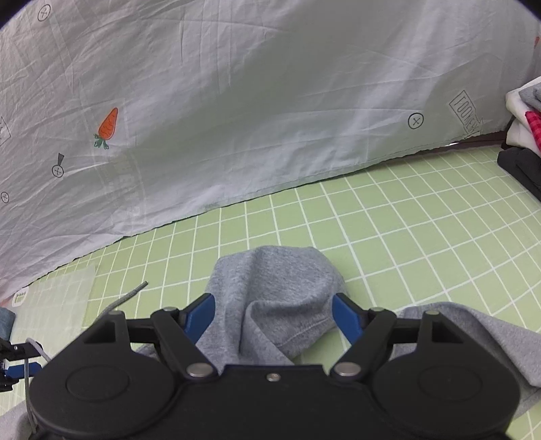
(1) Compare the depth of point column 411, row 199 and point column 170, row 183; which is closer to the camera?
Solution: Point column 411, row 199.
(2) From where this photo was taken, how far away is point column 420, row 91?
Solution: Approx. 26.3 cm.
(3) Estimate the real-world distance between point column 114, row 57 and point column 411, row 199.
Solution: Approx. 44.3 cm.
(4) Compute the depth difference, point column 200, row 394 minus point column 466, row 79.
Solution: Approx. -19.0 cm.
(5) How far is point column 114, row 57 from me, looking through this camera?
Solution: Approx. 21.8 cm.
